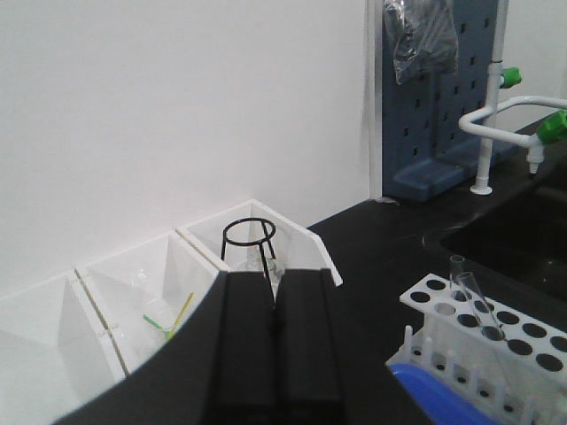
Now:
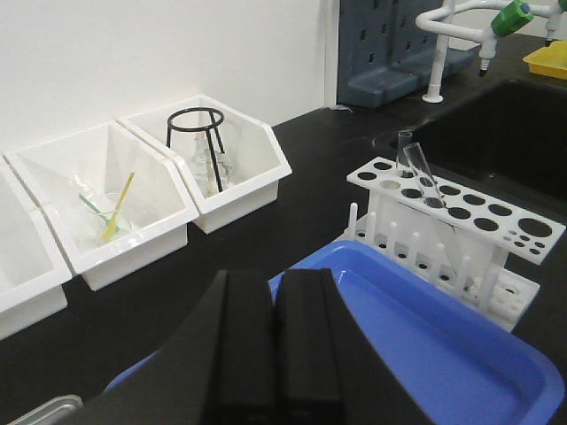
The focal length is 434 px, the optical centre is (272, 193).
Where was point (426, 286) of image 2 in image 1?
[488, 423]
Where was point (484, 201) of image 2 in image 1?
[545, 332]
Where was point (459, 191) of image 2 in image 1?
[518, 319]
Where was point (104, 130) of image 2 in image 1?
[165, 241]
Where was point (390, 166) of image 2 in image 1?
[443, 286]
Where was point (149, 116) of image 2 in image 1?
[205, 224]
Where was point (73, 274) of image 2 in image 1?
hidden
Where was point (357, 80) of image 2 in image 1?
[402, 173]
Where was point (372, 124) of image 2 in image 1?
[420, 219]
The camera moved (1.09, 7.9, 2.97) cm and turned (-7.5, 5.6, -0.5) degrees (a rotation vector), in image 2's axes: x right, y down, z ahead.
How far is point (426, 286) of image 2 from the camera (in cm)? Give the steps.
In image 1: (488, 423)
Lens distortion: small
With the camera's turn undone = (488, 423) rotated by (7.5, -5.6, 0.5) degrees = (426, 349)
Disparity in y = 349 - 286 = 63 px
Pixels from centre = 349 - 193 = 156 px
Depth = (focal length * move down - pixels from centre * move ahead) / disparity = (434 * 7.9 - 156 * 2.97) / 63 = (3428.6 - 463.32) / 63 = 2965.28 / 63 = 47.1 cm
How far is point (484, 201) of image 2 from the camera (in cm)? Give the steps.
In image 1: (545, 332)
Lens distortion: small
With the camera's turn undone = (545, 332) rotated by (7.5, -5.6, 0.5) degrees = (481, 268)
Disparity in y = 268 - 201 = 67 px
Pixels from centre = 268 - 193 = 75 px
Depth = (focal length * move down - pixels from centre * move ahead) / disparity = (434 * 7.9 - 75 * 2.97) / 67 = (3428.6 - 222.75) / 67 = 3205.85 / 67 = 47.8 cm
